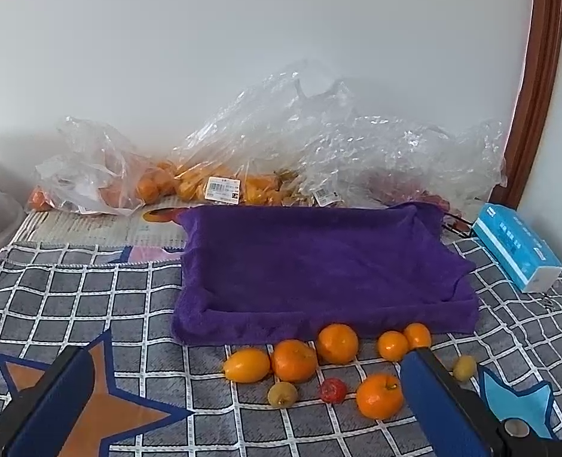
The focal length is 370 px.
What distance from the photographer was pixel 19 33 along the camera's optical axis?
17.54 inches

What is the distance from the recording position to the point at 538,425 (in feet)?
0.905

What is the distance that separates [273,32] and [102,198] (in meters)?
0.373

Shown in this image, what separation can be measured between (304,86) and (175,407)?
1.720 ft

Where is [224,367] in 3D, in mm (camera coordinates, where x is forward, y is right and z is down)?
(305, -49, 122)

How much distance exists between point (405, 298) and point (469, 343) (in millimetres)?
99

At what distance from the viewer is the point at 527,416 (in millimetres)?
287

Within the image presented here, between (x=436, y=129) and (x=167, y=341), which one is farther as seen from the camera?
(x=436, y=129)

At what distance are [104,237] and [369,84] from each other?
506 mm

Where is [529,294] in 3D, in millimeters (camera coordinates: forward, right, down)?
(463, 382, 94)

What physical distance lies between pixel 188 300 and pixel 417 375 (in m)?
0.267

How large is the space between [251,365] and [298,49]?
0.494 m

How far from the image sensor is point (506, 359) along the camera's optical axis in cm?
35.2

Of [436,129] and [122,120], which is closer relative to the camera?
[436,129]

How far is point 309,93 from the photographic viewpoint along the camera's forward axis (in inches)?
23.86

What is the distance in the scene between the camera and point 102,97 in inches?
21.39

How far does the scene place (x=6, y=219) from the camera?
20.20 inches

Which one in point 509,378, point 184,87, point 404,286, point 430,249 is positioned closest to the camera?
point 509,378

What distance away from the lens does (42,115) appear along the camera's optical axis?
532mm

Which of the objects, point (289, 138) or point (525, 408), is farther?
point (289, 138)

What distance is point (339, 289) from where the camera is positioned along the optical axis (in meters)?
0.431

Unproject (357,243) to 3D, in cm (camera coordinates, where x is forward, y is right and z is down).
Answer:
(51.7, 11.0, 2.0)

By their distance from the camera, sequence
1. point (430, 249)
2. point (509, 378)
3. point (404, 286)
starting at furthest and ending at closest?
point (430, 249) → point (404, 286) → point (509, 378)
